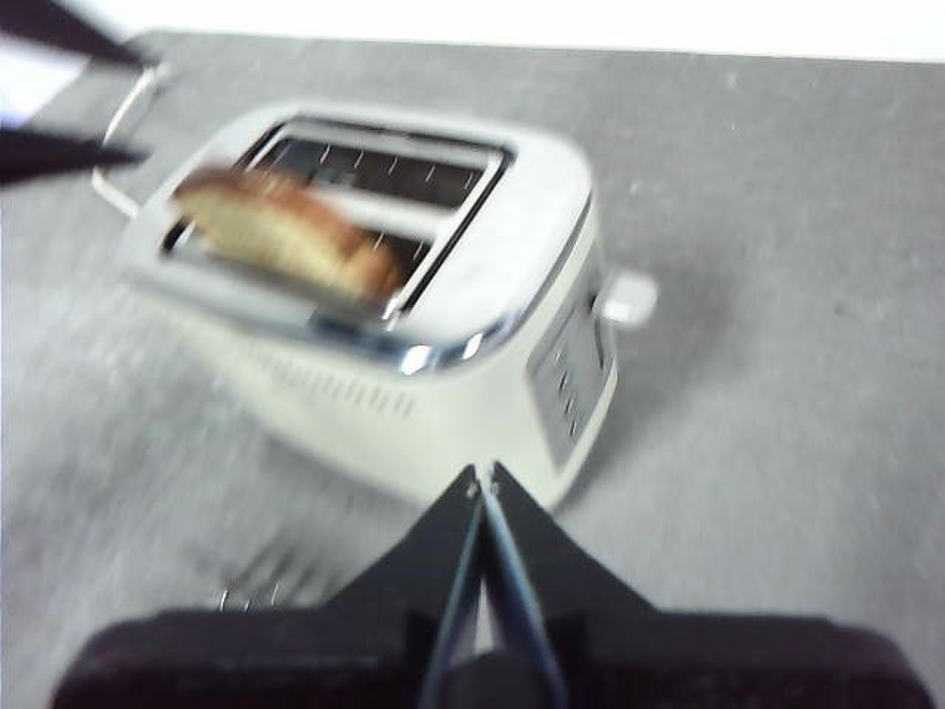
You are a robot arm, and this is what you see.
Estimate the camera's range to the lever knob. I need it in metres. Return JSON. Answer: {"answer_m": 0.319}
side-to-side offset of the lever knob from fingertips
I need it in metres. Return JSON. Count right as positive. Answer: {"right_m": 0.068}
